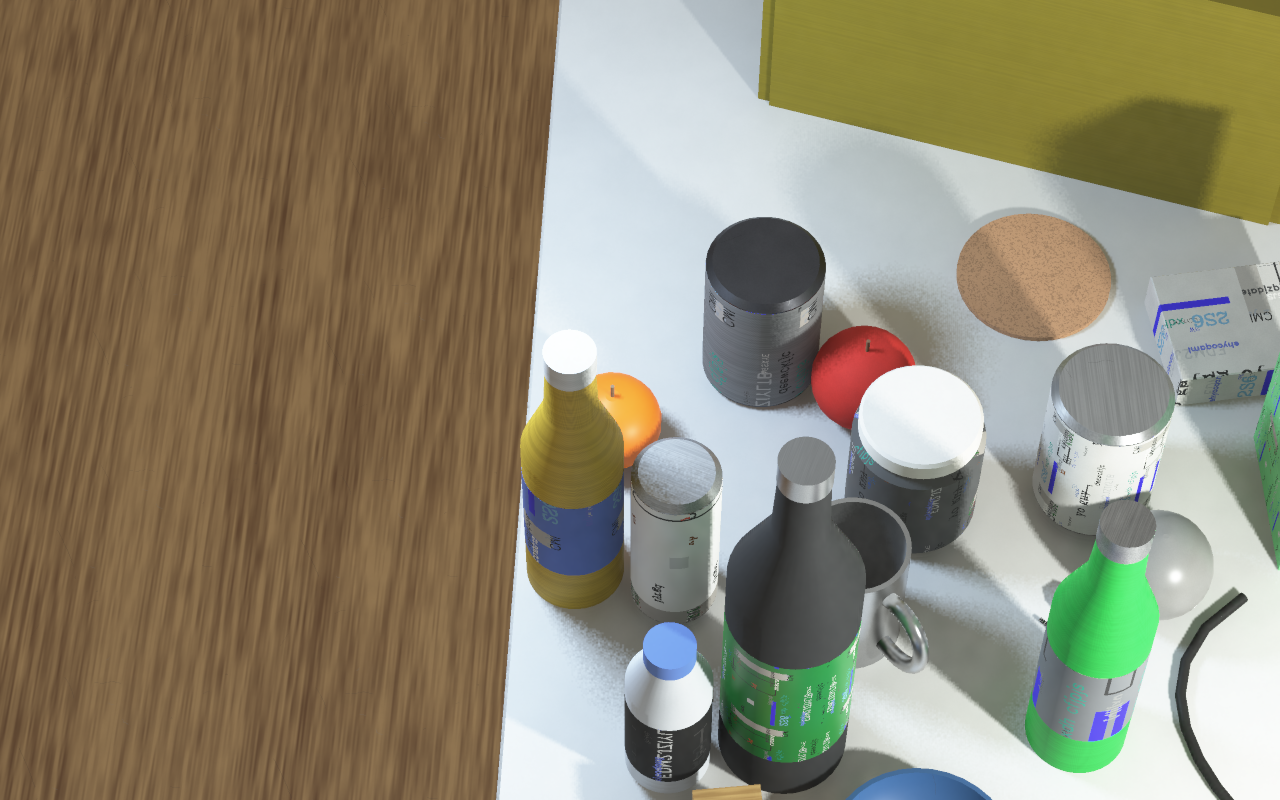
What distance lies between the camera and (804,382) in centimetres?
193.8

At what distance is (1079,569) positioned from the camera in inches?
66.35

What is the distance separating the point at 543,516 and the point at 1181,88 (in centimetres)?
50.9

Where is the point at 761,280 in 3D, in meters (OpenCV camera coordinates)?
(0.074, -0.073, 1.864)

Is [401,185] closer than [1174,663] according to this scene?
No

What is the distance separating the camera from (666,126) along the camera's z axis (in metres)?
2.073

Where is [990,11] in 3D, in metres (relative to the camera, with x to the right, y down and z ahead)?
(0.223, -0.247, 1.941)

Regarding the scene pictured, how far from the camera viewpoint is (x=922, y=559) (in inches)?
74.08

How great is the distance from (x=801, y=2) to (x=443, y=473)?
3.101ft

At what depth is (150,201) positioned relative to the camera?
3004 mm

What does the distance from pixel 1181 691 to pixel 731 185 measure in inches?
18.41

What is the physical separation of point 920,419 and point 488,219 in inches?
48.37

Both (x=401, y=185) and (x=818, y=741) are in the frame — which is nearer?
(x=818, y=741)

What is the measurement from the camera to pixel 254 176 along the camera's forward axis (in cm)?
302.2

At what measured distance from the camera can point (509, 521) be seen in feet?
9.182

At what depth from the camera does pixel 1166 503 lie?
190.5 centimetres

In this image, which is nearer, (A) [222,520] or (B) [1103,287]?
(B) [1103,287]
